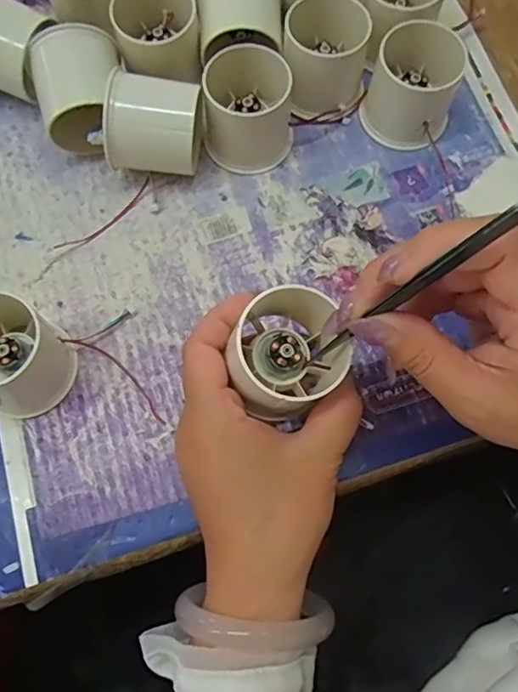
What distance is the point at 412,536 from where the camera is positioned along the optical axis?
11.79 inches

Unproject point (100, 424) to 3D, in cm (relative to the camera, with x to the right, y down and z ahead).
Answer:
(-8.7, 4.3, 30.4)

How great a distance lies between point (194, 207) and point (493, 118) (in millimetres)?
207

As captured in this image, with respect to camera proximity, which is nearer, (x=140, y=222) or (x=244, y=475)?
(x=244, y=475)

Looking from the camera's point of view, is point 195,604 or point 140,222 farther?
point 140,222

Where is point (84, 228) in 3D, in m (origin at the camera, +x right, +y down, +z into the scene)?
(-0.108, -0.073, 0.342)

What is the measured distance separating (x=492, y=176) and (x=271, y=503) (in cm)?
25.4

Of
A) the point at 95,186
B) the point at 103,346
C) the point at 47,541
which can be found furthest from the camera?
the point at 95,186

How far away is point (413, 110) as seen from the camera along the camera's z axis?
1.102 ft

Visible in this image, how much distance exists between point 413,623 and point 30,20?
0.40 m

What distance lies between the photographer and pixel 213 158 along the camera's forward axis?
1.165ft

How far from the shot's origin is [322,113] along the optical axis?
360mm

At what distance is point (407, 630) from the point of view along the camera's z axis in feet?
0.91

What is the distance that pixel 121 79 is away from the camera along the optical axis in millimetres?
315

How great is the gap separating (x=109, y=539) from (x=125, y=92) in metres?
0.24

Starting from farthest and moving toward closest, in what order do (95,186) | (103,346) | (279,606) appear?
(95,186) → (103,346) → (279,606)

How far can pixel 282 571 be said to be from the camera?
0.23m

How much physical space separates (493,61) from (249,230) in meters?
0.21

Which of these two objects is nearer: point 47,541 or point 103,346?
point 47,541

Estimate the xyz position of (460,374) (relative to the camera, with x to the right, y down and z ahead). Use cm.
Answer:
(7.7, 1.1, 21.1)

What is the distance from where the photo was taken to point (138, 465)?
0.971ft

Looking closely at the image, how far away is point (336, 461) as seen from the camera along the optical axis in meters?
0.25

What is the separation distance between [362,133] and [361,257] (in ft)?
0.29
